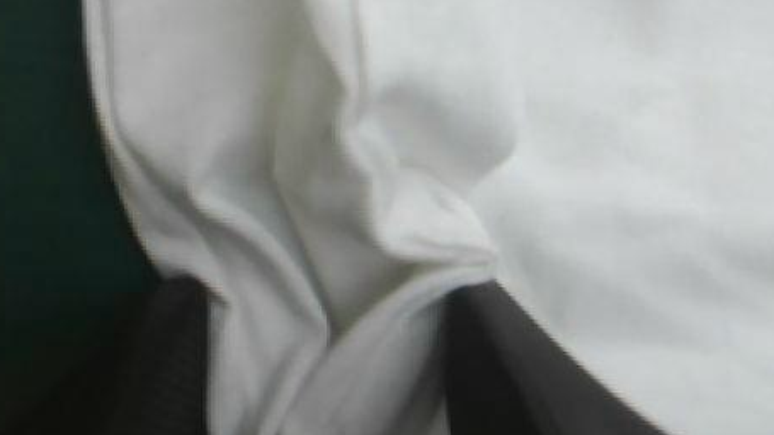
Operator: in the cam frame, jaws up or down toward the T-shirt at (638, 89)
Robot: Up
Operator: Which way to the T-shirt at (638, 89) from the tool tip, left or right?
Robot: Right
